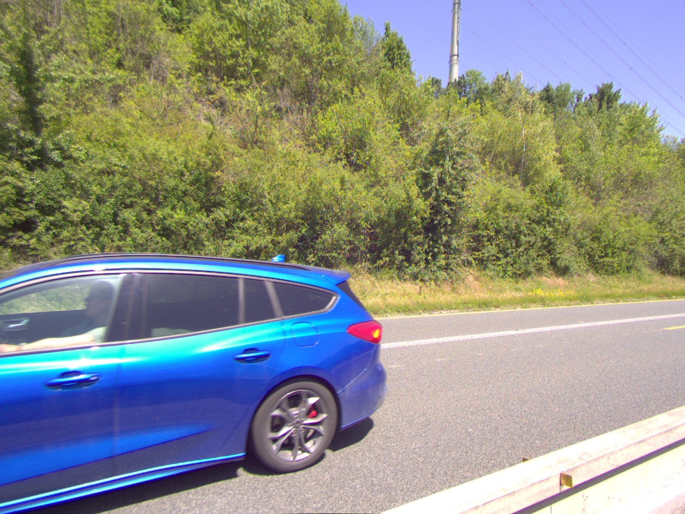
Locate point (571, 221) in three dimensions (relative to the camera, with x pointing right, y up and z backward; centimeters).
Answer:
(1179, 178, -2199)

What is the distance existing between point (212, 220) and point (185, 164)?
1742 mm

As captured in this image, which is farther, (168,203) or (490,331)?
(168,203)

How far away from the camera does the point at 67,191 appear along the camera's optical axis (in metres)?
10.6

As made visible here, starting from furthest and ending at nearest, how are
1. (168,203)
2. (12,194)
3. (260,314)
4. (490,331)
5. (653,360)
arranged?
1. (168,203)
2. (12,194)
3. (490,331)
4. (653,360)
5. (260,314)

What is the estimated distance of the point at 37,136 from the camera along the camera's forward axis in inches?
388

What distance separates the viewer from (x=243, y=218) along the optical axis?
41.1 ft

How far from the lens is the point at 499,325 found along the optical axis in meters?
9.29

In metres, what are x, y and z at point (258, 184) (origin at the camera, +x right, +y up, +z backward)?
(-2.63, 2.16, -13.10)

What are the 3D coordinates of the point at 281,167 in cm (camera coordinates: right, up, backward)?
(-206, 287, -1406)

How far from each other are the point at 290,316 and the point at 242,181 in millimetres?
11041

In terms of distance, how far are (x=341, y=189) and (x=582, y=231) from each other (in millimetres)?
15175

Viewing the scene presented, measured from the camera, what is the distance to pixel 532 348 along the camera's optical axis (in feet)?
23.5

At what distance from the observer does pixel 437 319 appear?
3.68 metres

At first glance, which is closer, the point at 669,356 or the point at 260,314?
the point at 260,314

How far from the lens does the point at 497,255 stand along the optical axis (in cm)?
1901

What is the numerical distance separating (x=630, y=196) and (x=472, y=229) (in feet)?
53.1

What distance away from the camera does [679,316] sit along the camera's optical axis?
11753mm

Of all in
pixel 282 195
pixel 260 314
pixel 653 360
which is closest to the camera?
pixel 260 314

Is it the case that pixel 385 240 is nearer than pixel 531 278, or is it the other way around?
pixel 385 240

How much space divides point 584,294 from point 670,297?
4.51m

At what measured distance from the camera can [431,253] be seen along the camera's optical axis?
1668 centimetres

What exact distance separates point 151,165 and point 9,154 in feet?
11.6
